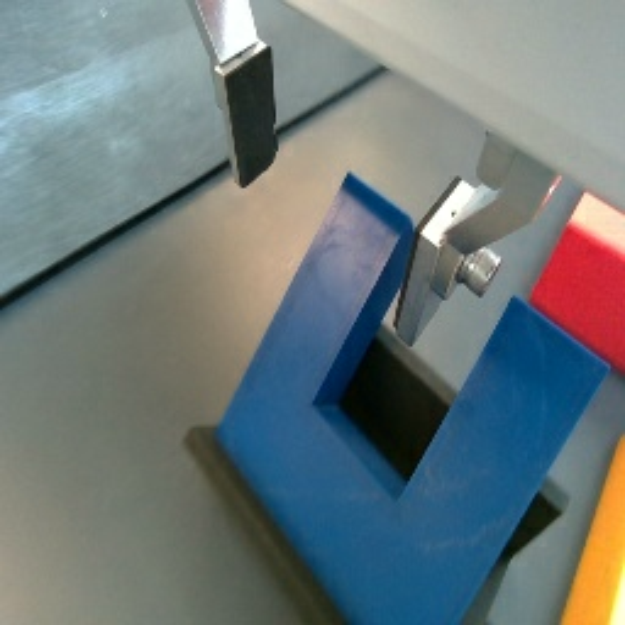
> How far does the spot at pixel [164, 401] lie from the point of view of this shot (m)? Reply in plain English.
The range from the camera to the spot at pixel [164, 401] is 0.203 meters.
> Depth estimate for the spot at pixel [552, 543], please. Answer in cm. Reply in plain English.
The depth of the spot at pixel [552, 543] is 17.5 centimeters.
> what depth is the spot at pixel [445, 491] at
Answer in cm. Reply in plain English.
From the lens, the spot at pixel [445, 491] is about 12.2 centimeters away.
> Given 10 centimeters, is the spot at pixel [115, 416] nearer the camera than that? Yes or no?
no
